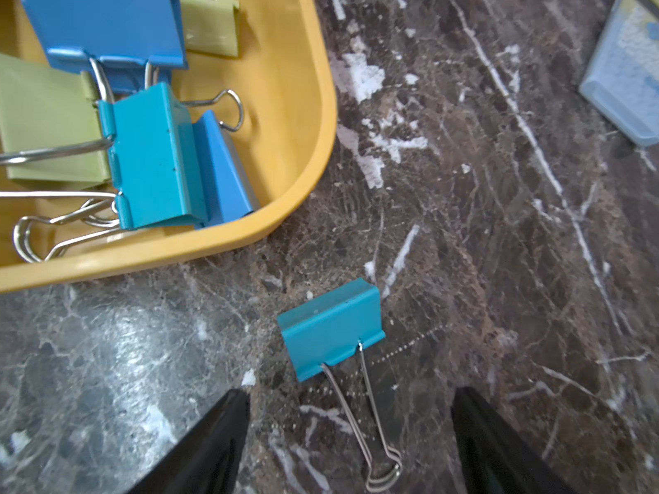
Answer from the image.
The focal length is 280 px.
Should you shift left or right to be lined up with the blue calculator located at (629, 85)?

Right!

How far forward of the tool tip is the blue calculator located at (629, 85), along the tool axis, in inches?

8.1 in.

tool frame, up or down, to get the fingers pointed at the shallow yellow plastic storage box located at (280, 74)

Shift up.

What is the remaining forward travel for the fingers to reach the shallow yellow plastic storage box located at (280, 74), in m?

0.116 m from the fingertips.

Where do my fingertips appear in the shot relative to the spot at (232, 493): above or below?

The fingertips appear above the spot at (232, 493) in the shot.

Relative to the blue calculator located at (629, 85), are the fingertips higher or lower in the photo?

In the photo, the fingertips appear lower than the blue calculator located at (629, 85).

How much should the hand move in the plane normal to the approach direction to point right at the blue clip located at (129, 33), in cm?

It's 9.5 cm to the left and 11.2 cm up in the gripper's frame.

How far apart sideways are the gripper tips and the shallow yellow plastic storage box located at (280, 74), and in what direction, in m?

That's 0.039 m to the left.

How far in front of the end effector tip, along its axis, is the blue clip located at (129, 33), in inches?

Around 3.2 in forward.

